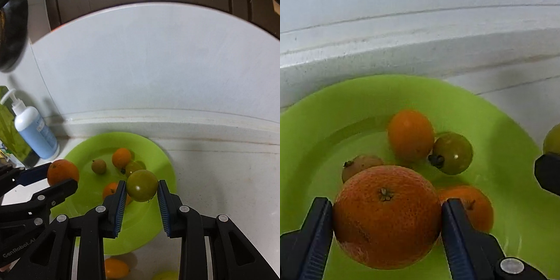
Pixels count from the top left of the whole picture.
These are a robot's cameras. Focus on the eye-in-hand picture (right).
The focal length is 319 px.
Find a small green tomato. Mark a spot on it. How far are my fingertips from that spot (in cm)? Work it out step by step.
Where the fingertips would meet: pixel (385, 208), depth ≈ 13.1 cm
Small green tomato: pixel (451, 152), depth ≈ 20.7 cm
Ahead = object depth − fingertip depth = 20.7 − 13.1 = 7.6 cm
Right of the fingertips ≈ 4.3 cm
Down from the fingertips ≈ -1.6 cm
Straight-line distance = √(ahead² + right² + down²) = √(7.6² + 4.3² + (-1.6)²) = 8.9 cm
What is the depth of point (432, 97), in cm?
24.7
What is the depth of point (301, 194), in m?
0.201
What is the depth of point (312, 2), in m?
0.204
